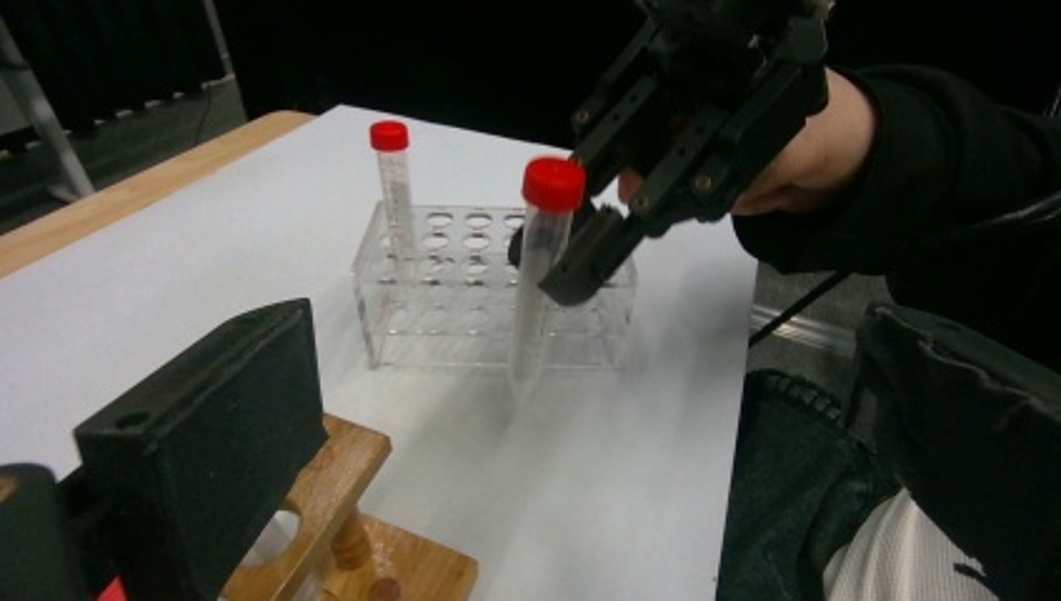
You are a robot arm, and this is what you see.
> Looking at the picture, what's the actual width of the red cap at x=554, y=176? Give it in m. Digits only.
0.020
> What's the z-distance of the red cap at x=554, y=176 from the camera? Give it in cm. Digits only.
18.2
